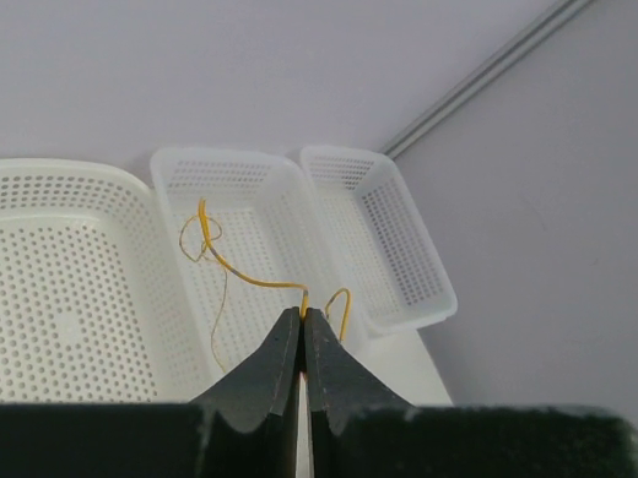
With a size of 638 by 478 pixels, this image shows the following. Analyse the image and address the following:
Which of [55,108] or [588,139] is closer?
[55,108]

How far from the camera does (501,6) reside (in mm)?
719

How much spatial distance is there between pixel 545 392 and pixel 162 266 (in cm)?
71.2

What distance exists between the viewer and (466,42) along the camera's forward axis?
0.769 metres

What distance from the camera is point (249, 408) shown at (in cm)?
7.2

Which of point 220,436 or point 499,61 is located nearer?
point 220,436

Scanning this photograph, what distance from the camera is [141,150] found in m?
0.631

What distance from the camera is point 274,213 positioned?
0.812m

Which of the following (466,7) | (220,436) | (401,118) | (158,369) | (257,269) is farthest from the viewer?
(401,118)

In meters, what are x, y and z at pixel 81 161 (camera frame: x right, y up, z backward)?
(-0.299, 0.097, -0.591)

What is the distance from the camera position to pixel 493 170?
0.897 m

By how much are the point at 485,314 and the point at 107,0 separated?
0.804 m

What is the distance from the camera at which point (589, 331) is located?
32.04 inches

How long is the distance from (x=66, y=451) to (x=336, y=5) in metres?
0.593

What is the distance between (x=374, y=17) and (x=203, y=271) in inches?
16.28

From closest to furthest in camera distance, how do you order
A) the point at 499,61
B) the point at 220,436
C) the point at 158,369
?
1. the point at 220,436
2. the point at 158,369
3. the point at 499,61

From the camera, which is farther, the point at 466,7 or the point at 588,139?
the point at 588,139

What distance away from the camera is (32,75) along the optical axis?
0.445m

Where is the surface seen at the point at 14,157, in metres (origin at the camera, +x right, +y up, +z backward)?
(-0.347, 0.092, -0.532)

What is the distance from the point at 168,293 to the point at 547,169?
0.654m

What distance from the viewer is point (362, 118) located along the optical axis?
2.776 ft

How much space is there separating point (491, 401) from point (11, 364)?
0.826m

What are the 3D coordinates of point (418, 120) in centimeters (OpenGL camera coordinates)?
(19.0, 22.9, -95.8)
